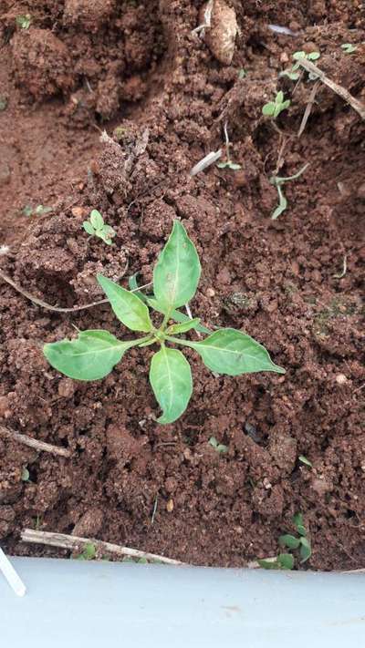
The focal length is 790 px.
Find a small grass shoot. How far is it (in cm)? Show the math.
Pixel: (280, 192)
Edges: (271, 219), (307, 162)
Span in pixels = √((307 - 271)² + (219 - 162)²) = 67 px
Real span ≈ 4.2 cm
Depth = focal length · real span / span in pixels = 790 · 4.2 / 67 = 49.5 cm
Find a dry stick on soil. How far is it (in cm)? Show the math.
Pixel: (83, 541)
Edges: (21, 534), (183, 563)
Span in pixels = √((183 - 21)² + (563 - 534)²) = 165 px
Real span ≈ 9.2 cm
Depth = focal length · real span / span in pixels = 790 · 9.2 / 165 = 44.0 cm
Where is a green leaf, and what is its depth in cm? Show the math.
Pixel: (234, 354)
Edges: (176, 340), (284, 369)
Span in pixels = √((284 - 176)² + (369 - 340)²) = 112 px
Real span ≈ 5.5 cm
Depth = focal length · real span / span in pixels = 790 · 5.5 / 112 = 38.8 cm
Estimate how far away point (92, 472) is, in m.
0.45
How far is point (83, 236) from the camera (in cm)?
44.7
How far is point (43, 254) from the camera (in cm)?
44.4
